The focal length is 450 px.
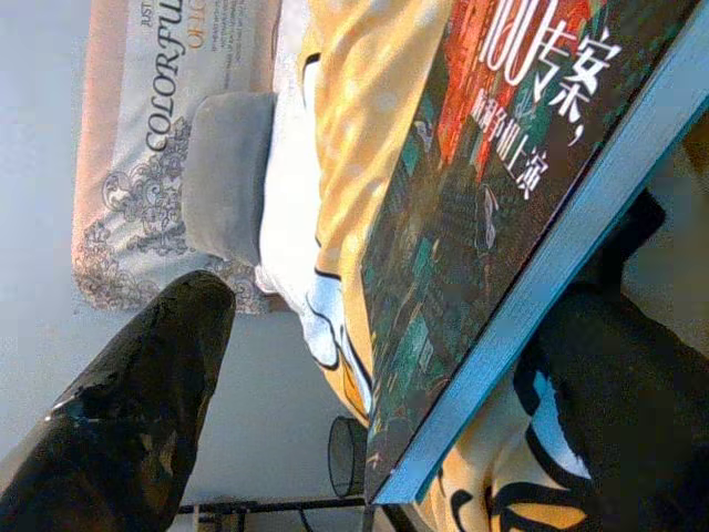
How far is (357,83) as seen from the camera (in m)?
0.215

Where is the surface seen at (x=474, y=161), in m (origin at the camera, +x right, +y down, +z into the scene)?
(0.028, -0.024, 0.105)

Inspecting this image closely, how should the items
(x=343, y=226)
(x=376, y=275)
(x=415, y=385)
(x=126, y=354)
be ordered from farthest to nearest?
1. (x=343, y=226)
2. (x=376, y=275)
3. (x=415, y=385)
4. (x=126, y=354)

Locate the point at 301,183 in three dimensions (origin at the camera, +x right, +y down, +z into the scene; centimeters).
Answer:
(-7.1, -11.3, 62.7)

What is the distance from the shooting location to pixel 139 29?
106.8 centimetres

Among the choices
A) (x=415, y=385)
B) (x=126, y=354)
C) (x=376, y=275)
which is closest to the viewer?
(x=126, y=354)

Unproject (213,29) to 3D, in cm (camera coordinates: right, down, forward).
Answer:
(-33.5, -56.5, 107.8)

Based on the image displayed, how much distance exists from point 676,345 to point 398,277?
97mm

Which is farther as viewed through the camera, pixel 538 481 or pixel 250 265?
pixel 250 265

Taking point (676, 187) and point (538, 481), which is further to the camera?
point (538, 481)

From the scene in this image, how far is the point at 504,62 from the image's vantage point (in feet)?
0.321

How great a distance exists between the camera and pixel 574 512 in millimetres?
112

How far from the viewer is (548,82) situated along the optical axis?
0.259 ft

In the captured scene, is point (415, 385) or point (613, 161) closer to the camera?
point (613, 161)

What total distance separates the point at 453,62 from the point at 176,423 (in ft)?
0.402

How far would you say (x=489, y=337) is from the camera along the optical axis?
0.087m

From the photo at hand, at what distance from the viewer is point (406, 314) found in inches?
5.59

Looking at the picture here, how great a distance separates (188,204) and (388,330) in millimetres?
975

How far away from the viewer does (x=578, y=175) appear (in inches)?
2.67

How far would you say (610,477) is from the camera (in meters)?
0.071

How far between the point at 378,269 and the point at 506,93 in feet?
0.337

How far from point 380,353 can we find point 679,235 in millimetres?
97
